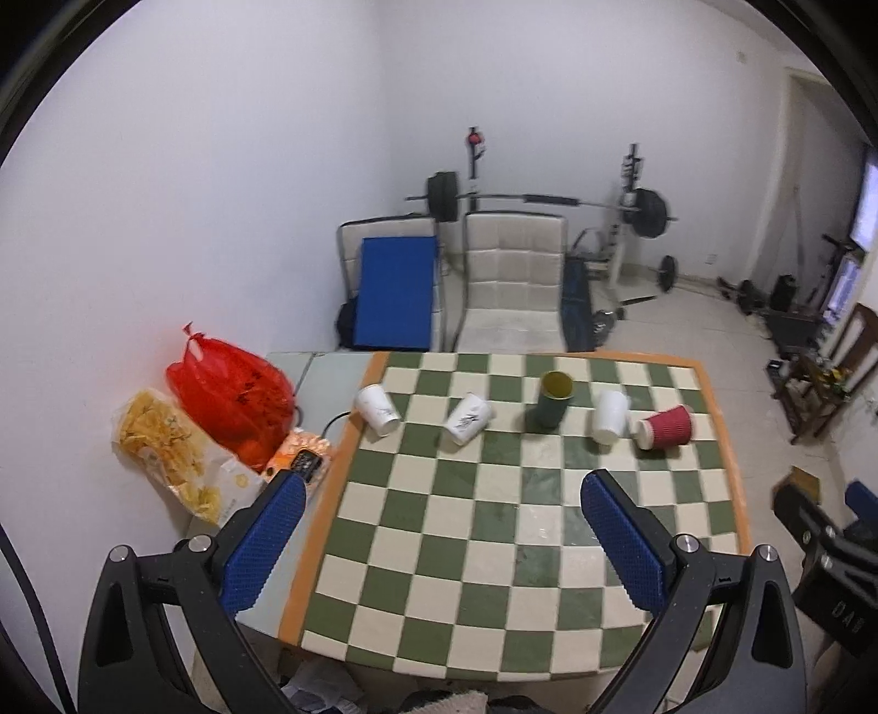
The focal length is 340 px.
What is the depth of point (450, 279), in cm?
236.6
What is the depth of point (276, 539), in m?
0.088
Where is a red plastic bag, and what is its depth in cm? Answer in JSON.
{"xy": [239, 397], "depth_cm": 55.6}
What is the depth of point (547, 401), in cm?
58.4
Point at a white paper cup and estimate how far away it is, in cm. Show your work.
Pixel: (373, 402)
Edge pixels: (363, 389), (392, 431)
Size in pixels = √((392 - 363)² + (431 - 389)²) = 51 px
True size ≈ 10.2 cm
Distance = focal length × true size / size in pixels = 340 × 10.2 / 51 = 68.0 cm
